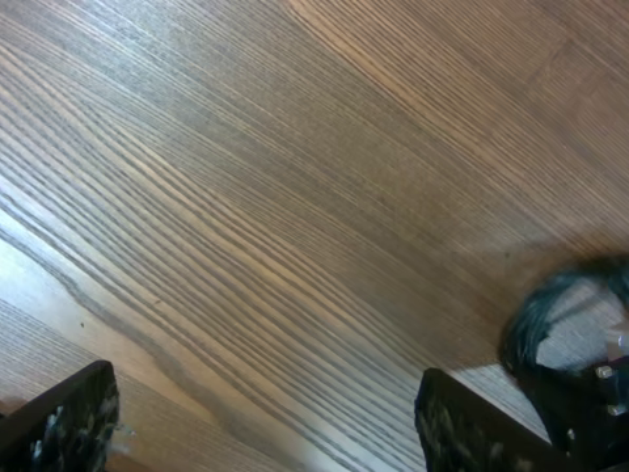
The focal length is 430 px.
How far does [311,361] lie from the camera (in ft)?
1.05

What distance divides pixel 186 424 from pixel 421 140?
0.890 feet

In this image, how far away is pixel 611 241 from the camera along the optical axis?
33.2cm

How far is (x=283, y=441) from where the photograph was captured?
33.2 cm

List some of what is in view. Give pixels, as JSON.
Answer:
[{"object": "cables", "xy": [531, 321]}]

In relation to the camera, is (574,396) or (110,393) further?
(574,396)

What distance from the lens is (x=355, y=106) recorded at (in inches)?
11.28

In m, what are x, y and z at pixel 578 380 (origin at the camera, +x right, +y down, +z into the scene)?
(0.168, 0.093, 0.287)

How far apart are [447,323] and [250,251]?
0.16 m

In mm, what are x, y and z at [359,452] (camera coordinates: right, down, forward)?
(35, 173, 343)

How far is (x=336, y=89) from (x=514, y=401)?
278 mm

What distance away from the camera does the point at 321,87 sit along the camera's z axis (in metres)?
0.28

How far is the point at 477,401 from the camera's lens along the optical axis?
79mm

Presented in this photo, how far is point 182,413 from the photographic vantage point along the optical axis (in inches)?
12.47

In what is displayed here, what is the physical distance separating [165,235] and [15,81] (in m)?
0.14

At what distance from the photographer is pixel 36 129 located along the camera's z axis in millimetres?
261

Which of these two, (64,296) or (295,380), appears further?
(295,380)

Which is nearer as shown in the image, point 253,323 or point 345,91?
point 345,91
